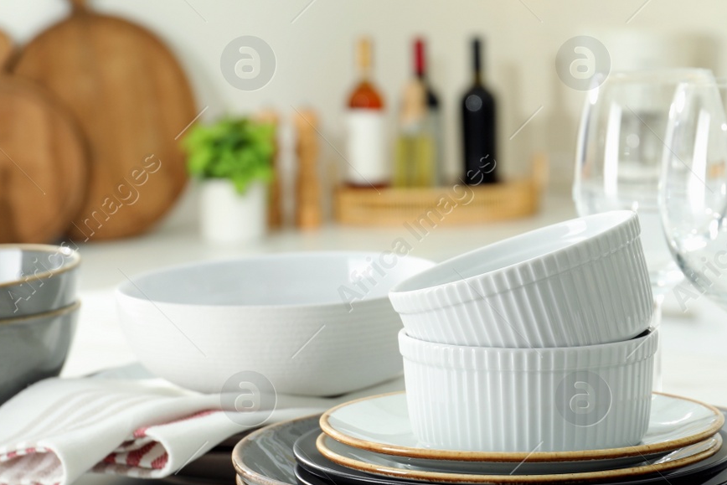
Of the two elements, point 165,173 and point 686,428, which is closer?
point 686,428

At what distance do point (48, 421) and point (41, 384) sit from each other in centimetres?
6

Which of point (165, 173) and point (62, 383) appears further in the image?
point (165, 173)

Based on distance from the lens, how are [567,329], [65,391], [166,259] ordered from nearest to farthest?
[567,329] < [65,391] < [166,259]

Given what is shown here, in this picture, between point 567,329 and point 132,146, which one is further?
point 132,146

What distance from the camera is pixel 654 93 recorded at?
2.76ft

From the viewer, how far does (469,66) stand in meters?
2.94

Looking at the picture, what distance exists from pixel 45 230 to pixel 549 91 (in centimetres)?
114

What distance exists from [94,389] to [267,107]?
6.38ft

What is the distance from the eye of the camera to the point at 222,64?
270 cm

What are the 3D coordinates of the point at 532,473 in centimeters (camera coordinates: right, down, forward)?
(8, 10, 60)

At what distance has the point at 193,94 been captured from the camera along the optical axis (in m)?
2.69

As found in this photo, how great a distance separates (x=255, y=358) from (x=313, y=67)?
2015mm

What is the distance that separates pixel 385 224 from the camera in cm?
268

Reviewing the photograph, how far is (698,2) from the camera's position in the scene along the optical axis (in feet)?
8.59

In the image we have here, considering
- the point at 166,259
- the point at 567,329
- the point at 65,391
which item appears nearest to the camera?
the point at 567,329

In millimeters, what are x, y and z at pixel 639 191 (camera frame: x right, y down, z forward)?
(185, -34, 881)

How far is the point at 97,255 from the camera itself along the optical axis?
248cm

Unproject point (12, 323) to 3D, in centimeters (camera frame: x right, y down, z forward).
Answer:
(-22, 5, 84)

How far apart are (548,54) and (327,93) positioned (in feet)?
1.68

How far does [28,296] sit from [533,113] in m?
2.25

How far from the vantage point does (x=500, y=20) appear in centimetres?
298

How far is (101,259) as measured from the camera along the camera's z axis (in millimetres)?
2445
